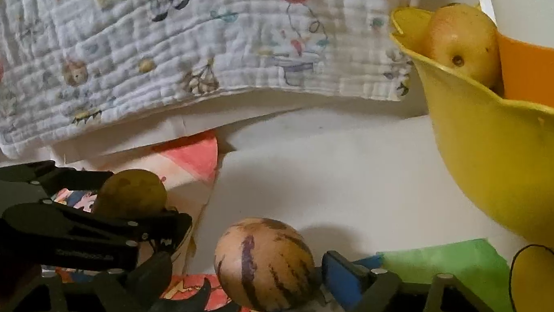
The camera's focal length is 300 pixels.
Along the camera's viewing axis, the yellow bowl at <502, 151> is 3.6 in out.
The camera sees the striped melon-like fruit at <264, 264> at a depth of 5.1 in.
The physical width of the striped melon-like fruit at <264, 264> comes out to 1.8 in.
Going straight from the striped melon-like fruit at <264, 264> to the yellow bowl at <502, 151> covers 4.5 in.
